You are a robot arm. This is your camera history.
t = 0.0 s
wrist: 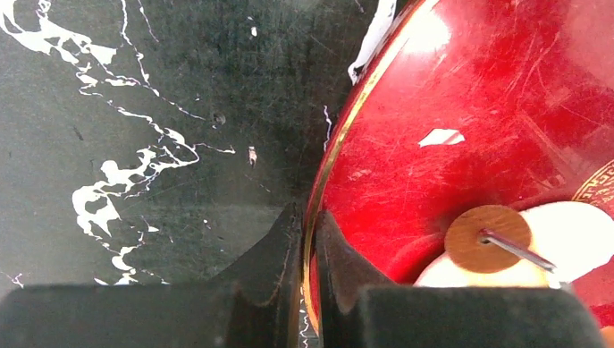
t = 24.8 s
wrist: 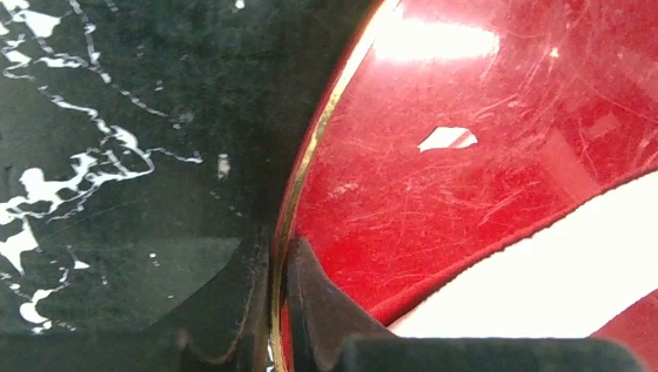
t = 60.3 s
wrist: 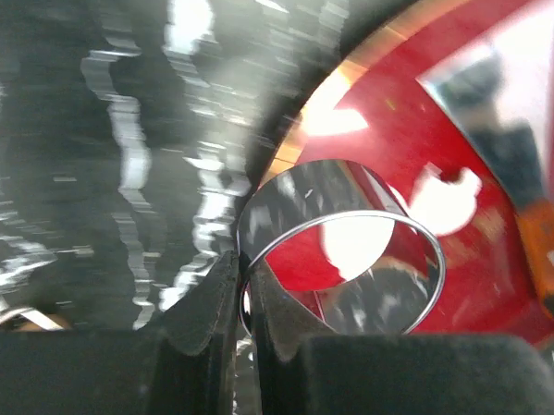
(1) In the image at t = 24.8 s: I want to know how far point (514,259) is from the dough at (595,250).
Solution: 2.8 cm.
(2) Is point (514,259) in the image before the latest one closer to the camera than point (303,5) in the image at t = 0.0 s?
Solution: No.
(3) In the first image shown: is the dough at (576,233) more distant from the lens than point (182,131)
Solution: Yes.
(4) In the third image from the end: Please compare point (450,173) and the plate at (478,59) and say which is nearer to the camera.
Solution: The plate at (478,59).
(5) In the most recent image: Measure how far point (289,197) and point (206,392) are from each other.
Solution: 8.9 cm.
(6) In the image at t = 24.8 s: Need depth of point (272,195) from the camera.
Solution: 14.5 cm.
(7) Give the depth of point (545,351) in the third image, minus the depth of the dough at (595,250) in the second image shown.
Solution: 22.7 cm.
